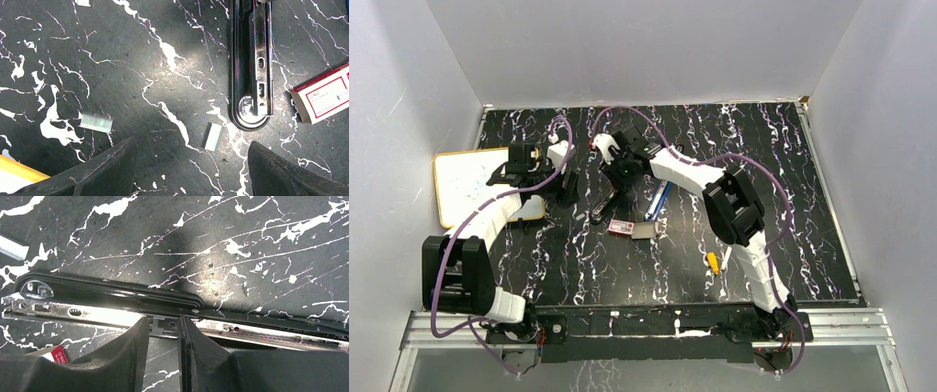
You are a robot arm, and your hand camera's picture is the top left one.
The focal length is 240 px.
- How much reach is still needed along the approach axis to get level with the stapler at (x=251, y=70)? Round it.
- 0.09 metres
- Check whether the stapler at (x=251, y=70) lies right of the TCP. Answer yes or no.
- yes
